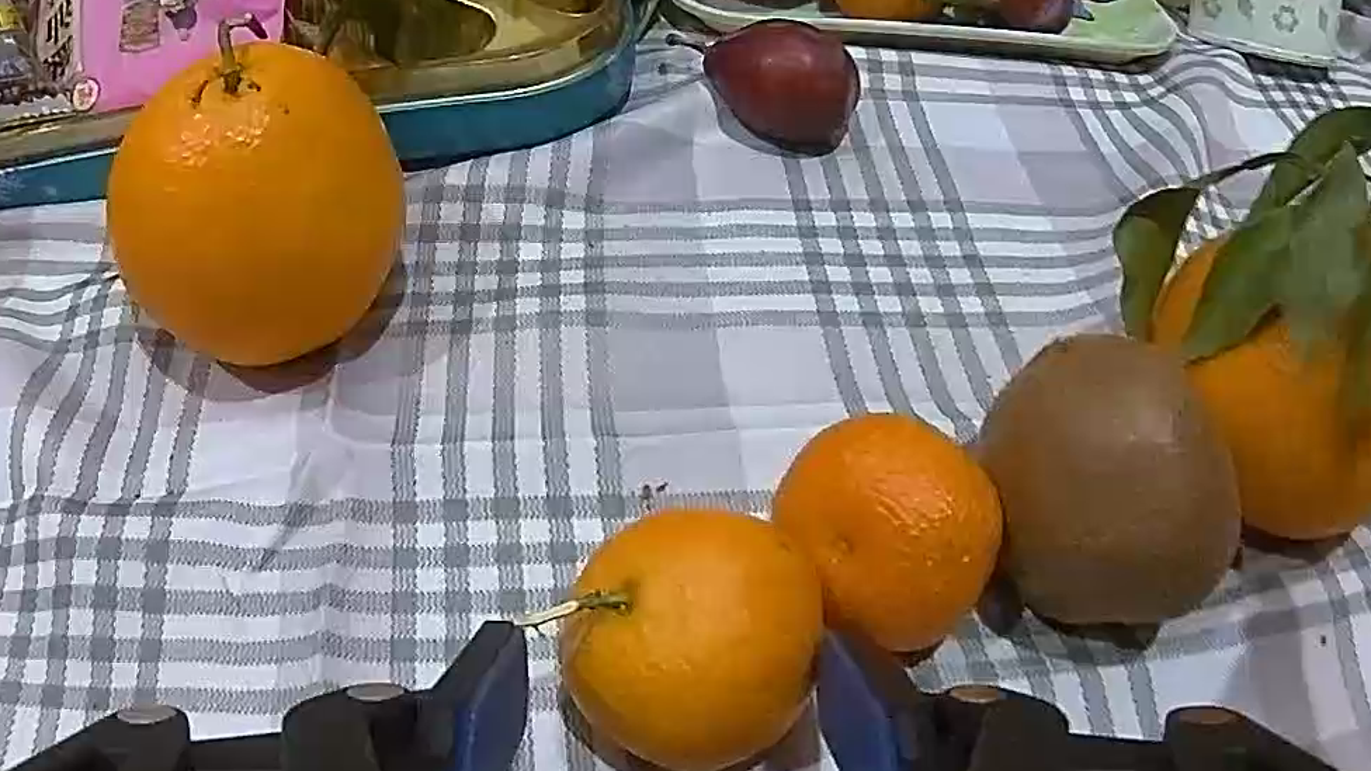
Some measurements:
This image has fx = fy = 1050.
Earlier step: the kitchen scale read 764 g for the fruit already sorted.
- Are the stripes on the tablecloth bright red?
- No, the stripes are grey.
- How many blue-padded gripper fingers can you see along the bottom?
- Two gripper fingers.
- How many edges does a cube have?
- Twelve edges.
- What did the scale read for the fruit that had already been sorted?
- The scale read 764 g.
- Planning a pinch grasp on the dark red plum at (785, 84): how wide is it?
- 4.5 cm
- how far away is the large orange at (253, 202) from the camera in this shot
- 19.5 cm
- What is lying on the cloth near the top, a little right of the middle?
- It is a dark red, smooth-skinned fruit with a short stem.
